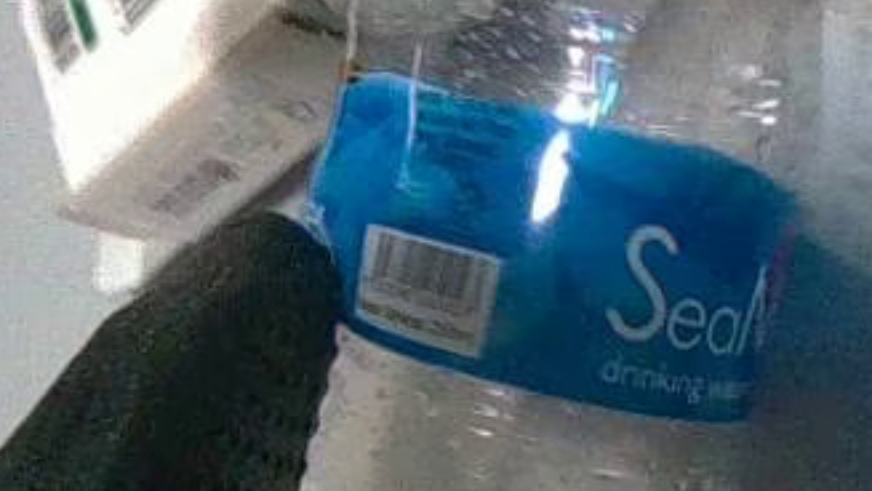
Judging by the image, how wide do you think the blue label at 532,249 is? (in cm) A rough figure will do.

2

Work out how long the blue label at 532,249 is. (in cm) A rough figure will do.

4

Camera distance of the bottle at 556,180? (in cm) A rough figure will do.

10

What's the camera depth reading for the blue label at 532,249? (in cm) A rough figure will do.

10

